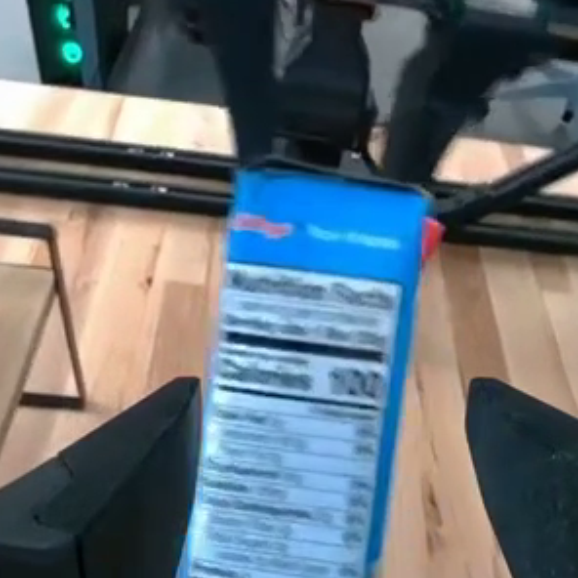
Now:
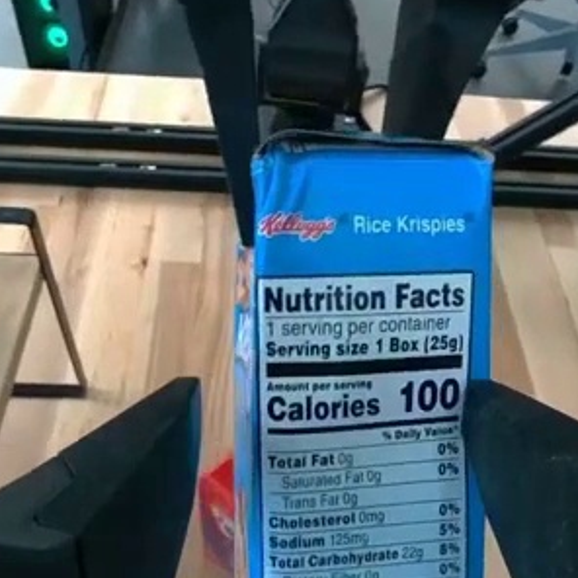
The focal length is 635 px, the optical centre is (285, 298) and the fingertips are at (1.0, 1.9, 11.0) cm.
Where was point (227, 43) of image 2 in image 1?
[247, 78]
